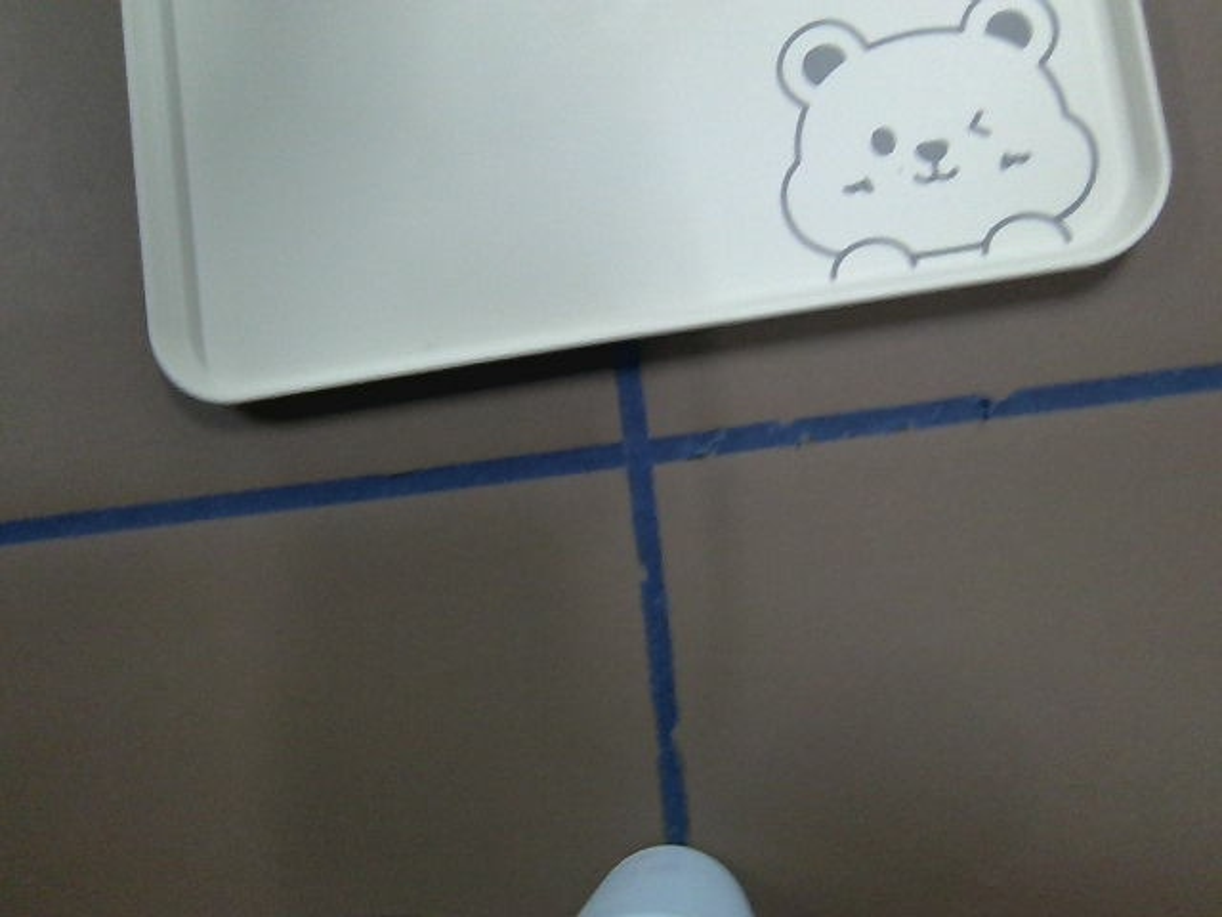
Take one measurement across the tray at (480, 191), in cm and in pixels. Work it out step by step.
Actual span: about 39.0 cm
Opposite edges: (138, 202), (1163, 202)
Span in the image = 1163 - 138 = 1025 px
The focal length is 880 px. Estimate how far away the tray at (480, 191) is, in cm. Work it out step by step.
Depth = focal length * actual span / span in the image = 880 * 39.0 / 1025 = 33.5 cm
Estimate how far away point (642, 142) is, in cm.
33.9
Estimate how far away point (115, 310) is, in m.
0.361
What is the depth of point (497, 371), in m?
0.341
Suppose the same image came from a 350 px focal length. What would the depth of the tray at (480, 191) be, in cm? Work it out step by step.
Depth = focal length * actual span / span in the image = 350 * 39.0 / 1025 = 13.3 cm
